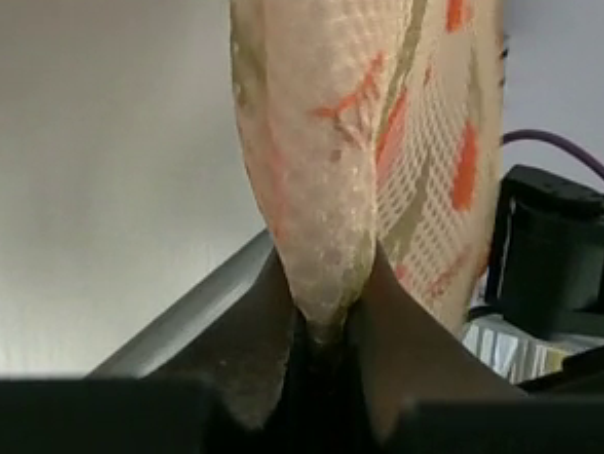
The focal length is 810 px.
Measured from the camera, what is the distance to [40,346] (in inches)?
9.81

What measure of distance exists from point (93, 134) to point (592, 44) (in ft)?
1.923

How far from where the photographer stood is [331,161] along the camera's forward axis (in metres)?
0.096

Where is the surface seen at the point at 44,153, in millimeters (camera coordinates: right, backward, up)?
(-72, -228, 21)

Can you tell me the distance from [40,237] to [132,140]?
0.150ft

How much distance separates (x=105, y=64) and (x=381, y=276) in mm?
153

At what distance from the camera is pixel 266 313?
0.102 meters

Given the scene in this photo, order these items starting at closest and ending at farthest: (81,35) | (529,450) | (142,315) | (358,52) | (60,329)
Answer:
(529,450) < (358,52) < (81,35) < (60,329) < (142,315)

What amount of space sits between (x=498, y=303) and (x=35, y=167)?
1.027 ft

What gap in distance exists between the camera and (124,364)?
0.294 m

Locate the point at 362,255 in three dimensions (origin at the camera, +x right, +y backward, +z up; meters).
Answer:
(0.008, -0.103, -0.003)

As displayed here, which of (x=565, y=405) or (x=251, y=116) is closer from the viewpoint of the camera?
(x=565, y=405)

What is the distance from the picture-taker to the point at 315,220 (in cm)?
9.9

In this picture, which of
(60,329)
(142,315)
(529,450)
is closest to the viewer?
(529,450)

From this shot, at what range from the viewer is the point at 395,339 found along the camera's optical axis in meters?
0.093

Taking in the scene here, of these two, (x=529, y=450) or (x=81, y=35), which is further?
(x=81, y=35)

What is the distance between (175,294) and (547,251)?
22.2cm

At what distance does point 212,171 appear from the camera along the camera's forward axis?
316 mm

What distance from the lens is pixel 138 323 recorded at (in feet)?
0.970

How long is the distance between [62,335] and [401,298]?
17.6cm

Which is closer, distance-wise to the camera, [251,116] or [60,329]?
[251,116]

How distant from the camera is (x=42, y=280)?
0.794 feet

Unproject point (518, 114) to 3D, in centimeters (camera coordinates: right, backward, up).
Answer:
(21.1, -77.2, 11.0)
